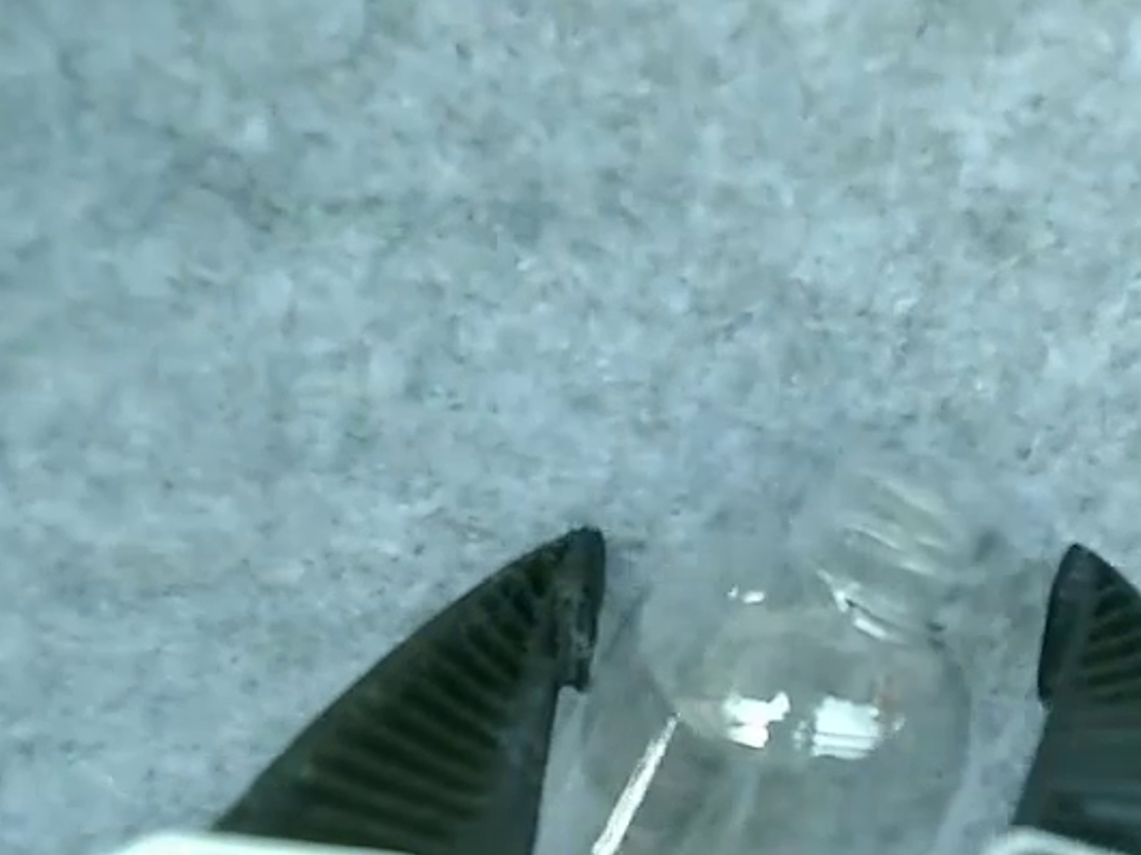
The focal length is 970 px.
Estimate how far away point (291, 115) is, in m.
0.102
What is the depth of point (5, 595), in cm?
12.1
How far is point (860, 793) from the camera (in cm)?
12.6
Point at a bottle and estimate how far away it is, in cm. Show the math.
Position in the image: (789, 690)
Opposite edges: (602, 675), (965, 687)
Apparent span = sqrt((965 - 602)**2 + (687 - 675)**2) = 363 px
Real span ~ 4.7 cm
Distance = focal length * real span / apparent span = 970 * 4.7 / 363 = 12.6 cm
